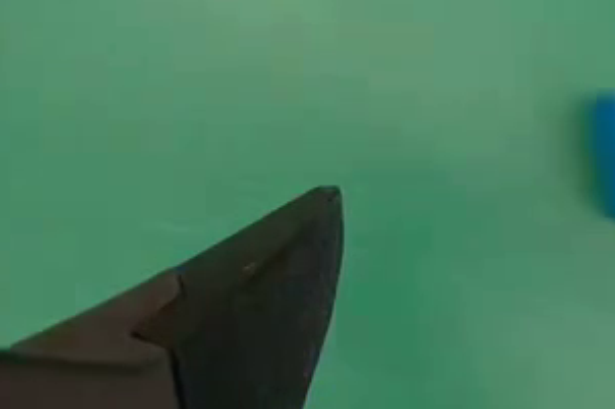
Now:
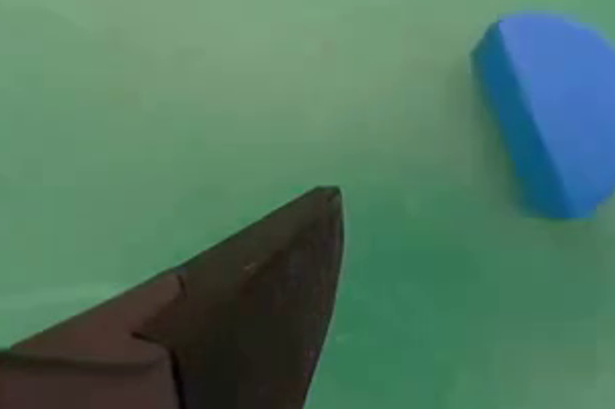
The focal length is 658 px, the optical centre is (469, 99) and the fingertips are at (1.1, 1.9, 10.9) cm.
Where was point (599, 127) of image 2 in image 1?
out of view
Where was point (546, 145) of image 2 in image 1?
out of view
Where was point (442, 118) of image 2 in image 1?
[551, 151]
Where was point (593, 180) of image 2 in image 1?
out of view
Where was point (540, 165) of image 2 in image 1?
out of view
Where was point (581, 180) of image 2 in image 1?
out of view
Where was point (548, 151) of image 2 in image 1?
out of view
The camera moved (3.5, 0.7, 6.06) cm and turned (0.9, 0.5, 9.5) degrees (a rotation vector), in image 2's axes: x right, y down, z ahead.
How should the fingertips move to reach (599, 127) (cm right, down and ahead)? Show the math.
Match in image 1: out of view, so can't triangulate
Depth by eye ~ 11.5 cm
Right of the camera = (x - centre x) * depth / focal length = (599 - 469) * 11.5 / 658 = 2.3 cm
Down from the camera = (y - centre y) * depth / focal length = (127 - 99) * 11.5 / 658 = 0.5 cm
Offset = (right, down, depth) - fingertips = (2.3, 0.5, 11.5) - (1.1, 1.9, 10.9) = (1.2, -1.4, 0.6) cm
Between the fingers? maybe
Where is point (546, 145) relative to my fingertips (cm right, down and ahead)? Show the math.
Match in image 1: out of view, so can't triangulate
Depth by eye ~ 11.3 cm
Right of the camera = (x - centre x) * depth / focal length = (546 - 469) * 11.3 / 658 = 1.3 cm
Down from the camera = (y - centre y) * depth / focal length = (145 - 99) * 11.3 / 658 = 0.8 cm
Offset = (right, down, depth) - fingertips = (1.3, 0.8, 11.3) - (1.1, 1.9, 10.9) = (0.2, -1.1, 0.4) cm
Between the fingers? maybe
